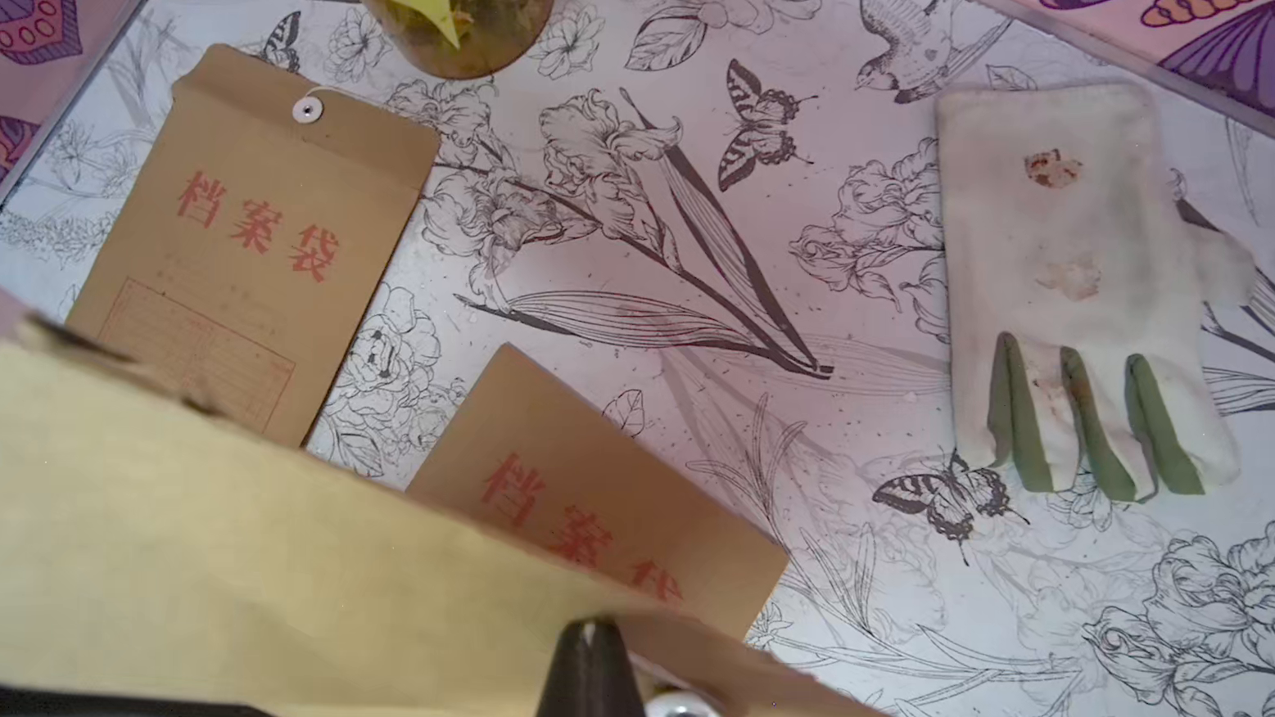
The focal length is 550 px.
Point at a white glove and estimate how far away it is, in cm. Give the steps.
Position in the image: (1084, 275)
Endpoints: (1090, 86), (1110, 497)
Size in pixels = sqrt((1110 - 1090)^2 + (497 - 86)^2) = 411 px
Physical size ≈ 25.3 cm
Depth = focal length * physical size / size in pixels = 550 * 25.3 / 411 = 33.9 cm
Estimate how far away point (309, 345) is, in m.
0.424
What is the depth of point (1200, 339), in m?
0.349
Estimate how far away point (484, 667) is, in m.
0.097
